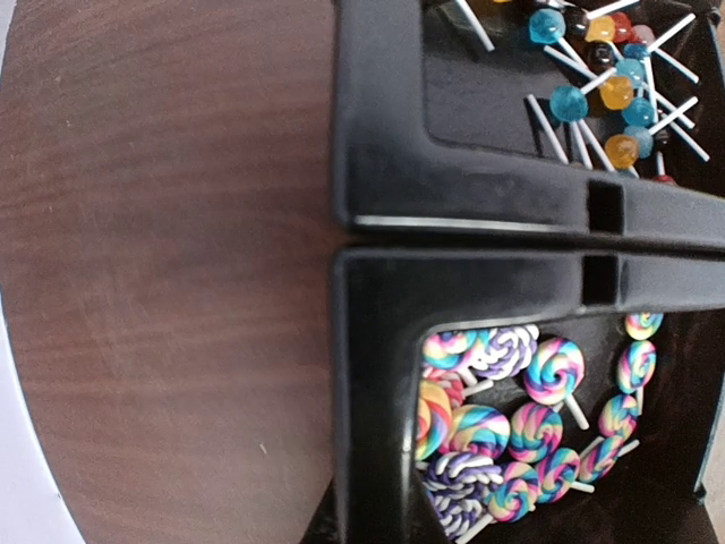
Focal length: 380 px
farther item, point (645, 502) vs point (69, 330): point (69, 330)
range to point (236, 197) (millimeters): 141
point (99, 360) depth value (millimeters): 148
